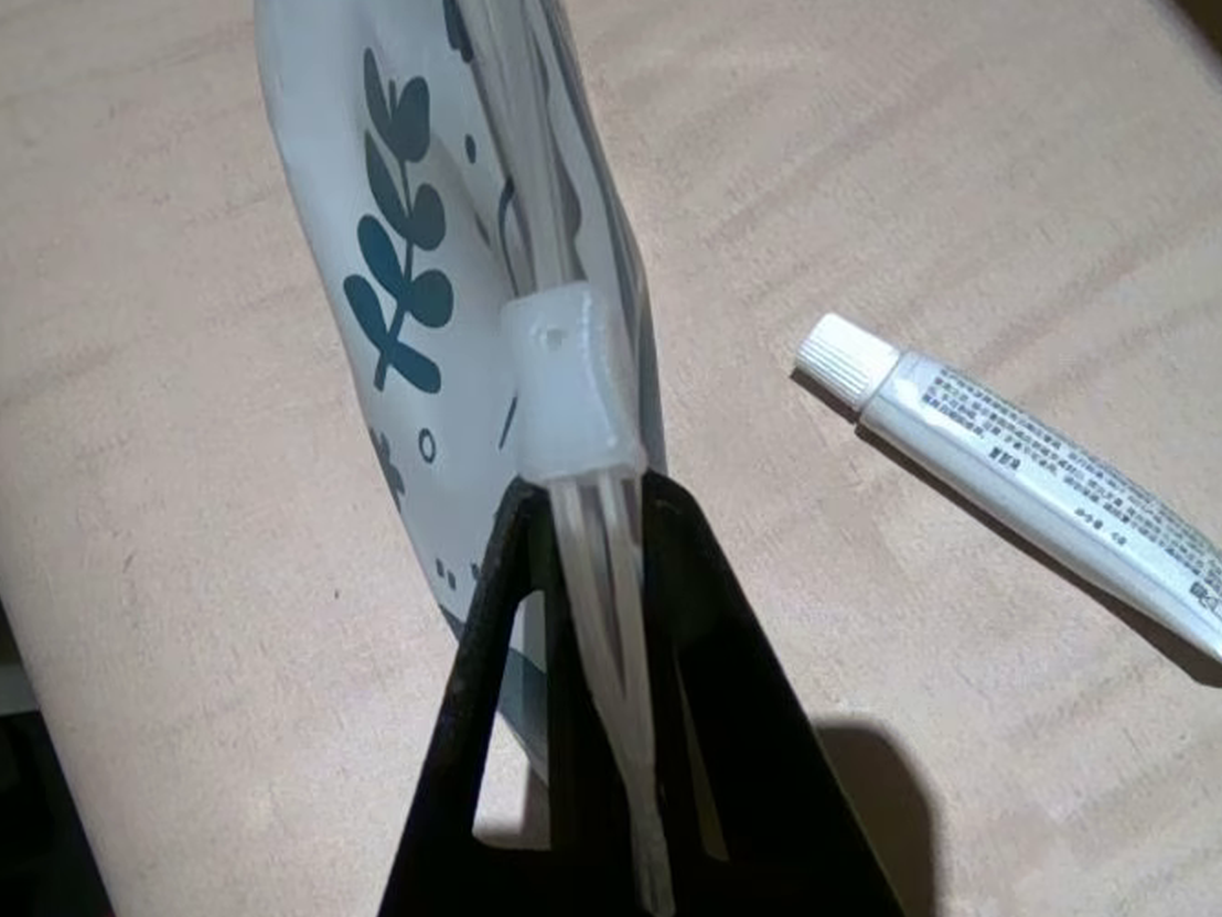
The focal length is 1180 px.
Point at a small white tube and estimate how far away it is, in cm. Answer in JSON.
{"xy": [988, 449], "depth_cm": 16.4}
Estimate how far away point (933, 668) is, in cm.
16.5
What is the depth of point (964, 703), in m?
0.163
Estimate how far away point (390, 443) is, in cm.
17.1
